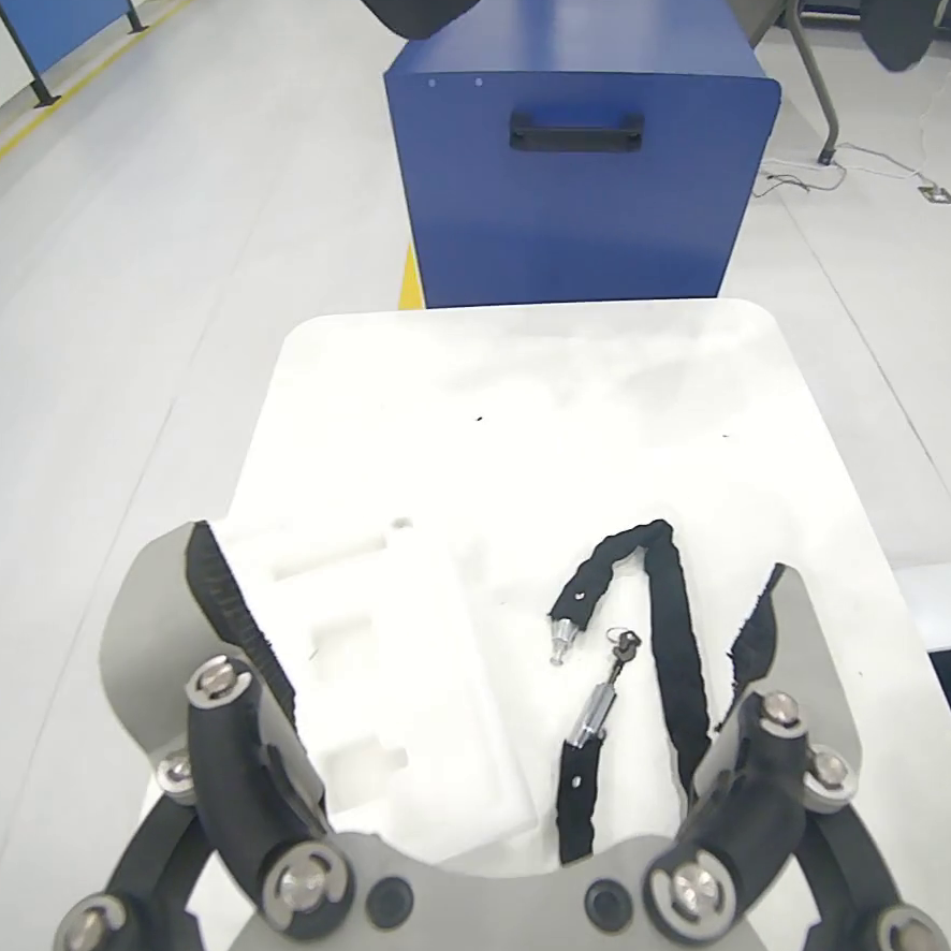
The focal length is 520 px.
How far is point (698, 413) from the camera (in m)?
0.535
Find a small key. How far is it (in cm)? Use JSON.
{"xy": [624, 648], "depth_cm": 39.3}
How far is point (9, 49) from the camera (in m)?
2.526
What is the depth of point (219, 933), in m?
0.287
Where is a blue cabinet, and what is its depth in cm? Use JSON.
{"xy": [584, 173], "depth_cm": 56.0}
